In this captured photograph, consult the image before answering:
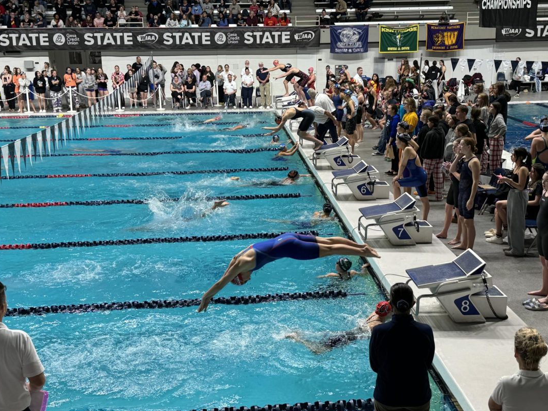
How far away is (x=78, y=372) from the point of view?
5.37m

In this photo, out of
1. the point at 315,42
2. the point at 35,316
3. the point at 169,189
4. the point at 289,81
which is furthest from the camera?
the point at 315,42

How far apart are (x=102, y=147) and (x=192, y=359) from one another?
10.8m

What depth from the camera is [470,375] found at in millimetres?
4406

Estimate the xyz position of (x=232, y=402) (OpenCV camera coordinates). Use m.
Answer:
(-0.33, 1.57, 4.87)

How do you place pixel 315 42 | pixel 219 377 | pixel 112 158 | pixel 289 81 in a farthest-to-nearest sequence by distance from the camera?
pixel 315 42 > pixel 289 81 > pixel 112 158 > pixel 219 377

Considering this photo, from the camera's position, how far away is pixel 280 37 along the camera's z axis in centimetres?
2300

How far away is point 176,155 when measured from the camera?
1430cm

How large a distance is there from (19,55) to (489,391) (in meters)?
22.9

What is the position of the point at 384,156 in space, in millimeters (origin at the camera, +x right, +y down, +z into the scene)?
(2314, -1033, 12837)

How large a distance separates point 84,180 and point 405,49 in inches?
598

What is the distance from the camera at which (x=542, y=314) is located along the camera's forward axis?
542 cm

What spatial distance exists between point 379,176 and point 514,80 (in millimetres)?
13860

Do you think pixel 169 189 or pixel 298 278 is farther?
pixel 169 189

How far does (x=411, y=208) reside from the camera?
23.2 ft

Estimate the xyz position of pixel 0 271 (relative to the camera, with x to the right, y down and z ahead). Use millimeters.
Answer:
(-3421, 825, 7713)

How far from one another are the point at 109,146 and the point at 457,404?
12680 mm

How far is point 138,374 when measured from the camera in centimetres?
531

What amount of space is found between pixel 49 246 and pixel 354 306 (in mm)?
4454

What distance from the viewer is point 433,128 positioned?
8.32 m

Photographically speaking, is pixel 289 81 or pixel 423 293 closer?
pixel 423 293

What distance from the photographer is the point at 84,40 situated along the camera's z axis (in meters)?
22.3

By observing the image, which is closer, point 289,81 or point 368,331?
point 368,331
